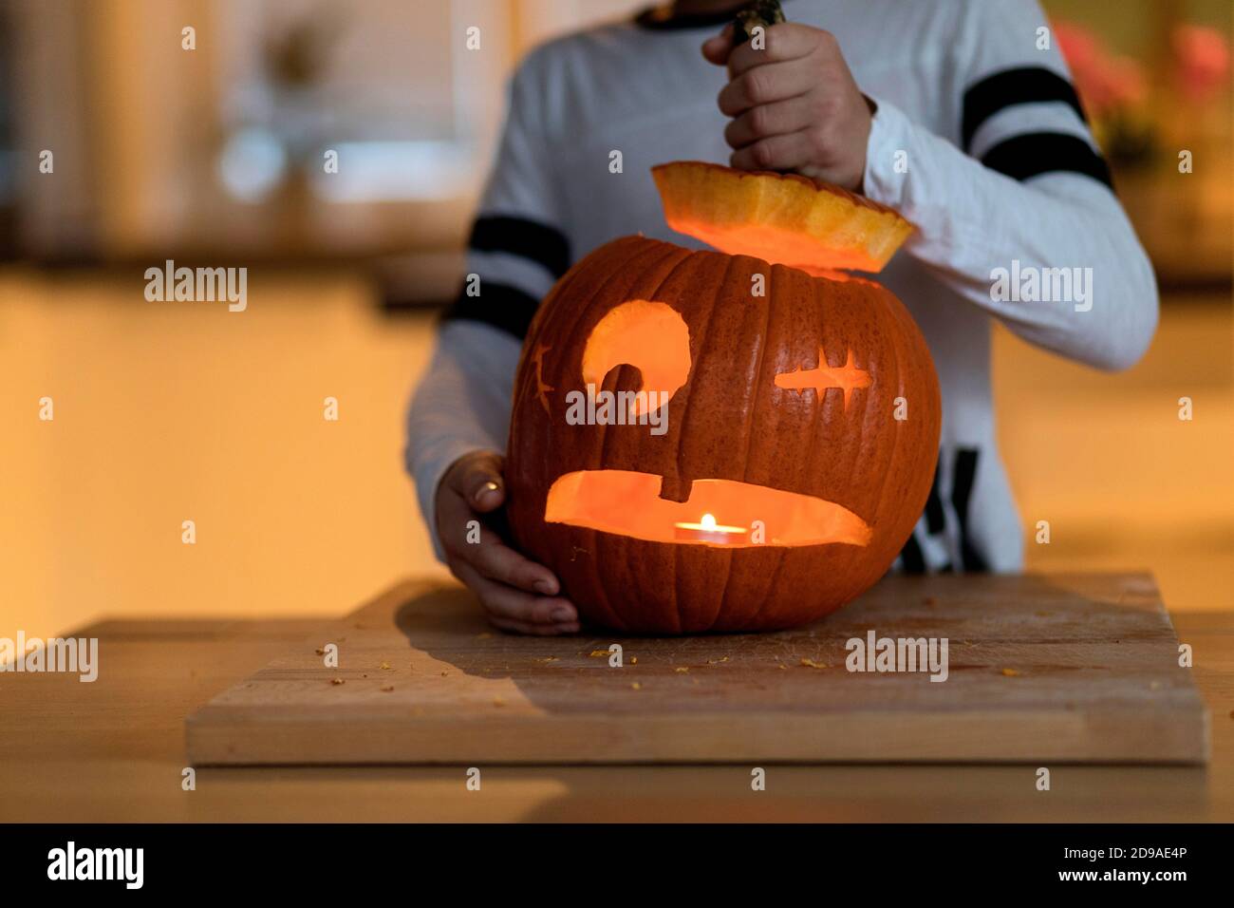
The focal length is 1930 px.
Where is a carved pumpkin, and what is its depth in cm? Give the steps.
Position in the image: (720, 428)
Edges: (517, 540), (913, 325)
Span in the image = √((913 − 517)² + (540 − 325)²) = 451 px
True span ≈ 26.2 cm
Depth = focal length × true span ÷ span in the image = 1930 × 26.2 ÷ 451 = 112.1 cm
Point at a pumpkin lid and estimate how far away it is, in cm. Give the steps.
Position in the image: (780, 217)
Edges: (657, 188), (901, 242)
Span in the image = √((901 − 657)² + (242 − 188)²) = 250 px
True span ≈ 14.6 cm
Depth = focal length × true span ÷ span in the image = 1930 × 14.6 ÷ 250 = 112.7 cm
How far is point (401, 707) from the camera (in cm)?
99.3
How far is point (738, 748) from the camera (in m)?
0.964
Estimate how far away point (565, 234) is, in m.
1.486
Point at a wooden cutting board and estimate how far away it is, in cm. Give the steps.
Position in the image: (736, 686)
Edges: (188, 723), (1187, 671)
Span in the image = √((1187 − 188)² + (723 − 671)²) = 1000 px
True span ≈ 51.7 cm
Depth = focal length × true span ÷ span in the image = 1930 × 51.7 ÷ 1000 = 99.8 cm
